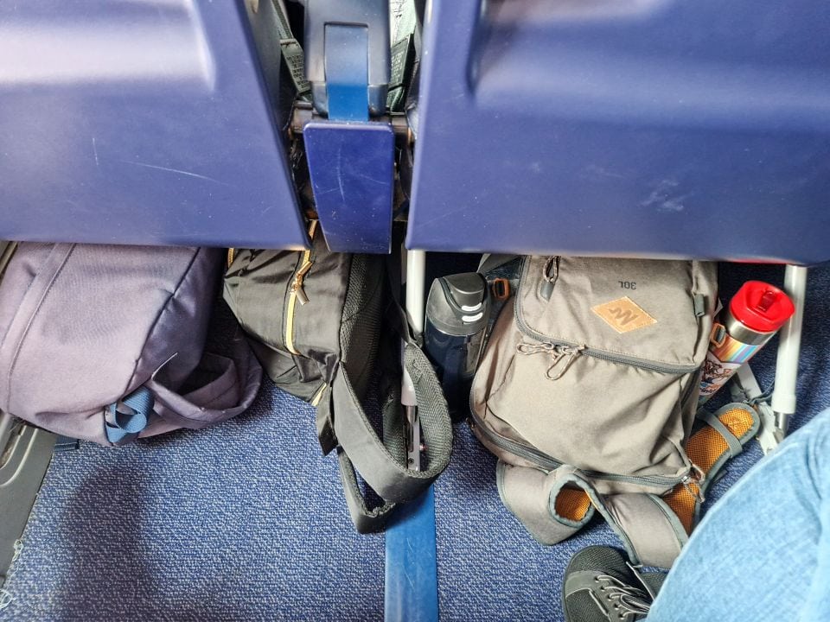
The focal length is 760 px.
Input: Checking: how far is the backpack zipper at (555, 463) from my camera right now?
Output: 1.037 m
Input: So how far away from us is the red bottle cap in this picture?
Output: 0.965 m
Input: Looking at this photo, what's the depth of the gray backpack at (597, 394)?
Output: 0.954 m
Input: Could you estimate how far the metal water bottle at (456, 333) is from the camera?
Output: 0.951 m
